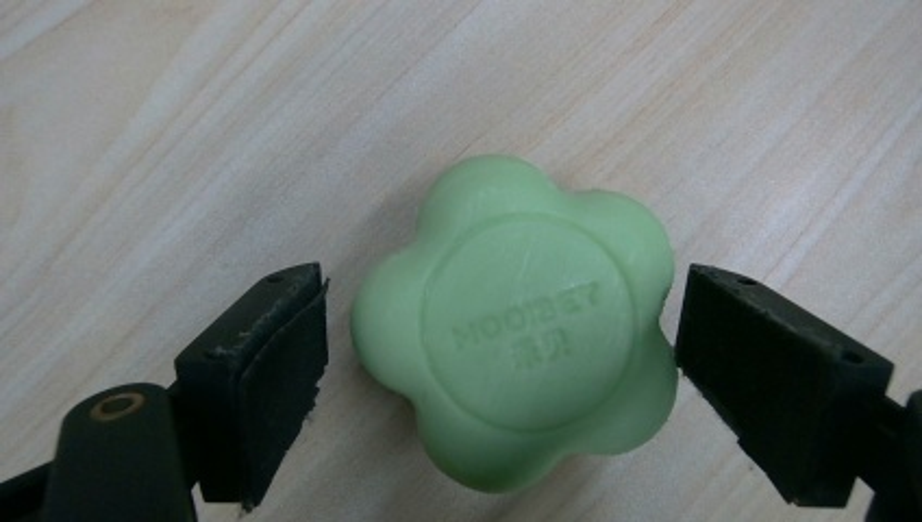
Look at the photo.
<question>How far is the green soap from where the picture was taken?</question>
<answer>Approx. 8.3 centimeters.</answer>
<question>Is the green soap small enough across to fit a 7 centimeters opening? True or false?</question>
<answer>True.</answer>
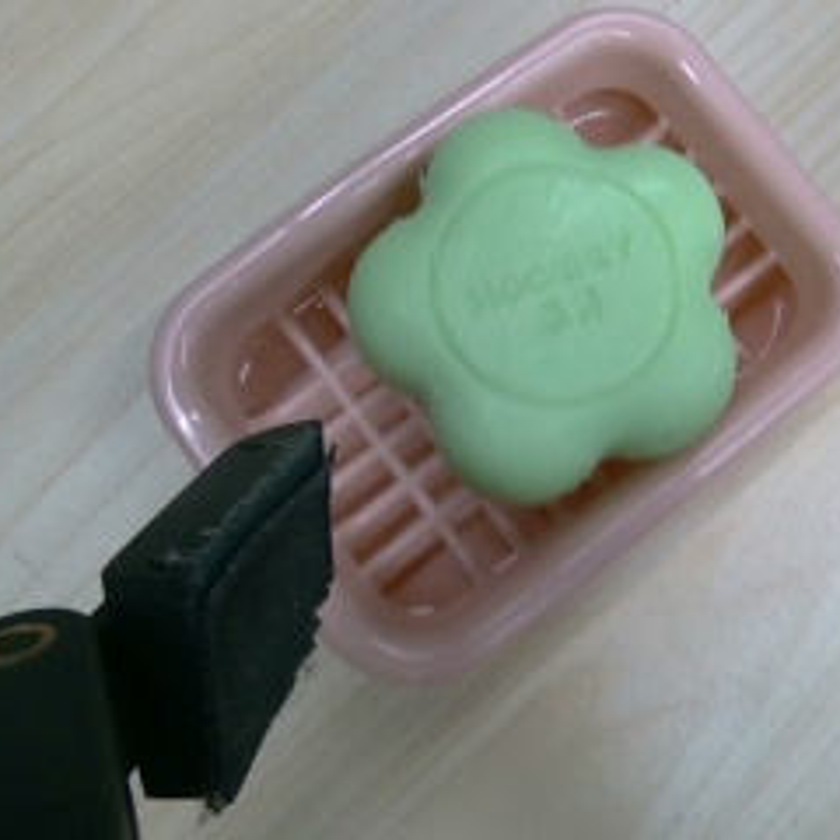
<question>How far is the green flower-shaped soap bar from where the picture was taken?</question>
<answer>Approx. 11.7 centimeters.</answer>
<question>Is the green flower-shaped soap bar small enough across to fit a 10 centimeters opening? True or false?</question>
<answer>True.</answer>
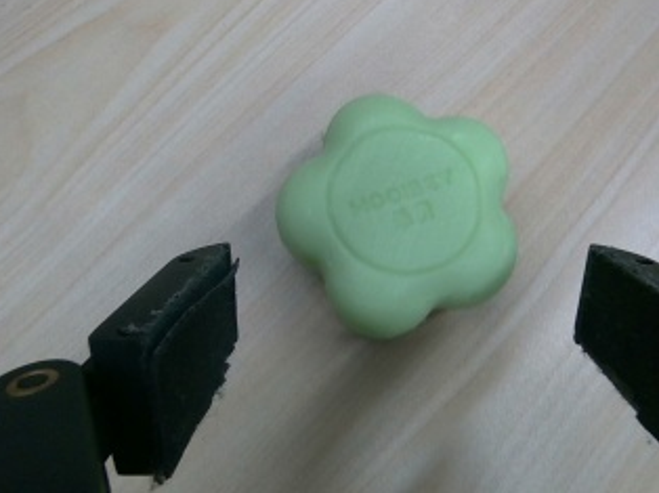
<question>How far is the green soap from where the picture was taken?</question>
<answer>Approx. 11.2 centimeters.</answer>
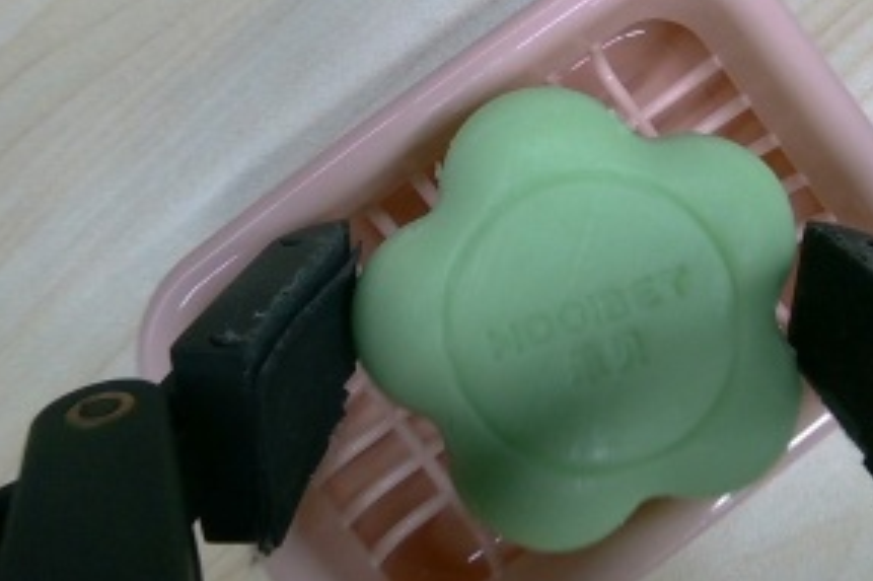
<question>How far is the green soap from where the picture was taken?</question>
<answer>Approx. 7.5 centimeters.</answer>
